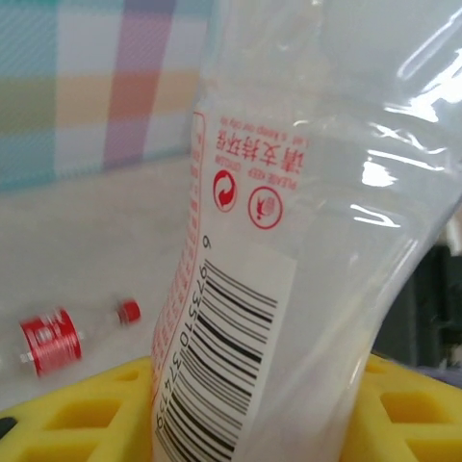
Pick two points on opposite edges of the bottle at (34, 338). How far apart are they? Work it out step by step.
Physical size ≈ 6.4 cm
Opposite edges: (29, 316), (44, 375)
Apparent size = √((44 - 29)² + (375 - 316)²) = 61 px
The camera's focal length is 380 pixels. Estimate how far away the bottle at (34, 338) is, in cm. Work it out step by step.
Depth = focal length × physical size / apparent size = 380 × 6.4 / 61 = 39.9 cm
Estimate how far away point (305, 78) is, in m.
0.06
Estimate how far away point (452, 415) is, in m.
0.06
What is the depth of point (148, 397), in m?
0.07
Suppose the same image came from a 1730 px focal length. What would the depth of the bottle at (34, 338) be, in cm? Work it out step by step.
Depth = focal length × physical size / apparent size = 1730 × 6.4 / 61 = 181.5 cm
